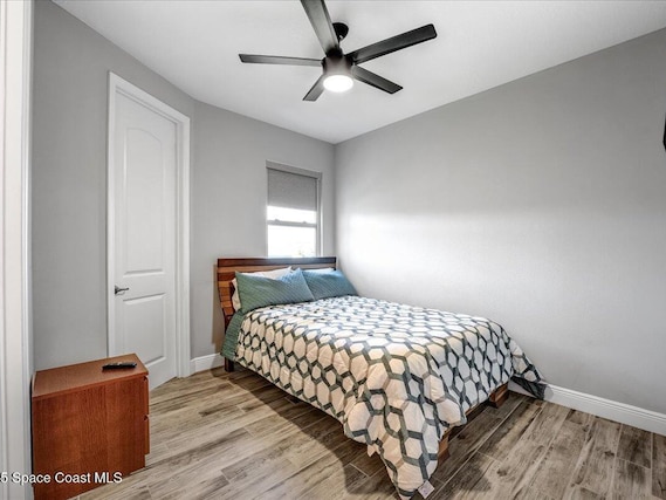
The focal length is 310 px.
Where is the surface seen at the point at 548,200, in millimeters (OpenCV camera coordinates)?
(1758, -401, 2479)

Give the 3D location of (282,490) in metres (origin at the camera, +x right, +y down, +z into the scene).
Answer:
(-0.26, 1.22, 1.57)

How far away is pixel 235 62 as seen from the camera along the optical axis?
245cm

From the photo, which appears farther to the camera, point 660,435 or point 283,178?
point 283,178

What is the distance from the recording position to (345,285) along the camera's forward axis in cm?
378

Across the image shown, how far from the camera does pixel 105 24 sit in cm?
204

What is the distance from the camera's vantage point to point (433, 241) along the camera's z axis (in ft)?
10.6

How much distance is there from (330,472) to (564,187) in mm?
2614

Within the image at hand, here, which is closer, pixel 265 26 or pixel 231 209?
pixel 265 26

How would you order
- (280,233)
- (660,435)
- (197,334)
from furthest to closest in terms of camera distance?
1. (280,233)
2. (197,334)
3. (660,435)

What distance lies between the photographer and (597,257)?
2.25m

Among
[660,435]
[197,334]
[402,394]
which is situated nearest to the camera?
[402,394]

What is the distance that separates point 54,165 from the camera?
188cm

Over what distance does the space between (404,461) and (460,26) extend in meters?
2.58

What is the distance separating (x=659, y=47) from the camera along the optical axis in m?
2.01

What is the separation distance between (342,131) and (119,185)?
8.37 feet

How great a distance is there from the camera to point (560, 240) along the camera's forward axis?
242 cm

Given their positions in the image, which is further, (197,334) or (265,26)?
(197,334)

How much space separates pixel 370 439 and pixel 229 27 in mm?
2656

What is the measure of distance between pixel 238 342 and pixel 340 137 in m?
2.85

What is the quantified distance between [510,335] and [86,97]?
3673 mm

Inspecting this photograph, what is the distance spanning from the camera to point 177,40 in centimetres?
219

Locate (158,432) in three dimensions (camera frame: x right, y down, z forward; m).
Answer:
(-1.15, 1.21, 2.05)
